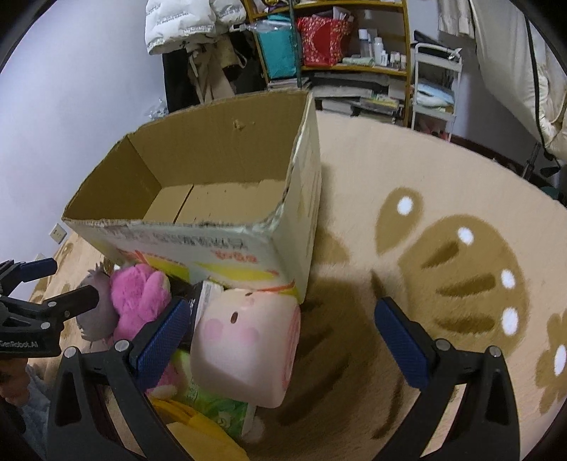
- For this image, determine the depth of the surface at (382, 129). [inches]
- 12.5 in.
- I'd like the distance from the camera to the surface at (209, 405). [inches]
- 4.3 in.
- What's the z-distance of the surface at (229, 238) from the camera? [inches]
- 3.6 in.
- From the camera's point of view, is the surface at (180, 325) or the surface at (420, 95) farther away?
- The surface at (420, 95).
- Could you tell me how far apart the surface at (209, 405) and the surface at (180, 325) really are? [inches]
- 3.0 in.
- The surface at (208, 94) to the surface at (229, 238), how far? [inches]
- 46.3 in.
